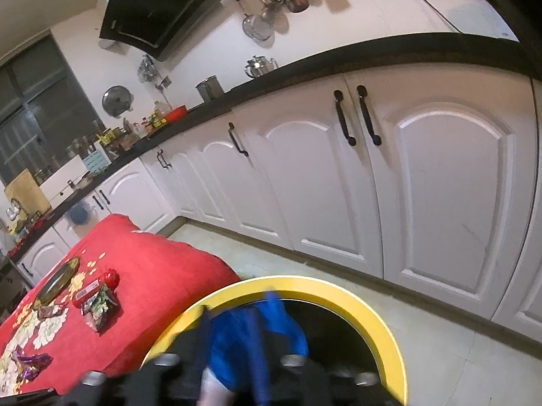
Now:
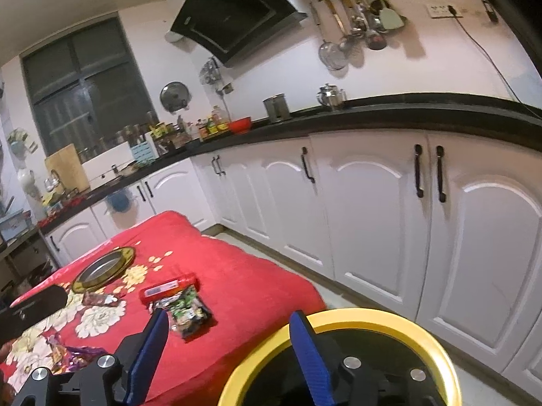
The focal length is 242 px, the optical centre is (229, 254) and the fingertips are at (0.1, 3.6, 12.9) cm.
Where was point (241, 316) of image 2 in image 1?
[145, 303]
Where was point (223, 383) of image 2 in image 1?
[137, 369]
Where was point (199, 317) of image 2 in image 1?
[105, 310]
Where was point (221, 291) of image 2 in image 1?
[133, 282]
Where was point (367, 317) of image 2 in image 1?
[277, 285]
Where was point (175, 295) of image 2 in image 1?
[95, 294]
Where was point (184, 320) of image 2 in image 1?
[98, 315]
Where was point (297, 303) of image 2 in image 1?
[200, 281]
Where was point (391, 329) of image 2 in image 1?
[304, 293]
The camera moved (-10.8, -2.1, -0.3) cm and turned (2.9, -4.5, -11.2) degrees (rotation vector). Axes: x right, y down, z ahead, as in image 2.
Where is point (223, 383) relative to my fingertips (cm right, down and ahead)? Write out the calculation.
Same point in image 1: (137, 369)
Lens distortion: too large to triangulate
Estimated depth ≈ 25.2 cm
Right of the camera ≈ -0.7 cm
Down from the camera ≈ 15.0 cm
Offset = (right, down, depth) - fingertips = (-0.7, 15.0, 25.2) - (0.1, 3.6, 12.9) = (-0.8, 11.4, 12.3) cm
Between the fingers? no
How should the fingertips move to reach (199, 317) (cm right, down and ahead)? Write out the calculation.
Same point in image 1: (105, 310)
Lens distortion: too large to triangulate
Estimated depth ≈ 27.9 cm
Right of the camera ≈ -3.6 cm
Down from the camera ≈ 7.5 cm
Offset = (right, down, depth) - fingertips = (-3.6, 7.5, 27.9) - (0.1, 3.6, 12.9) = (-3.7, 3.9, 15.0) cm
Between the fingers? no
